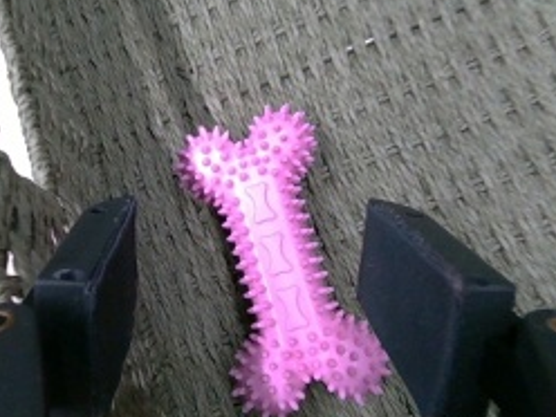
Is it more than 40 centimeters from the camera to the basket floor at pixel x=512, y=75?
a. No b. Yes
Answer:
a
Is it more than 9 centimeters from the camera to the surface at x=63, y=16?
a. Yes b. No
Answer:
a
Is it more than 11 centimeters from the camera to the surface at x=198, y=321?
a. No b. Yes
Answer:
b
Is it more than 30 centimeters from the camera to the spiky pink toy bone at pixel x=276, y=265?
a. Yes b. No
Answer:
b
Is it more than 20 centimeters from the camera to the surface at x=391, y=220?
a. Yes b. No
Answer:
b
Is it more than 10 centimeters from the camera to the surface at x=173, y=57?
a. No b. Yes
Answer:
b
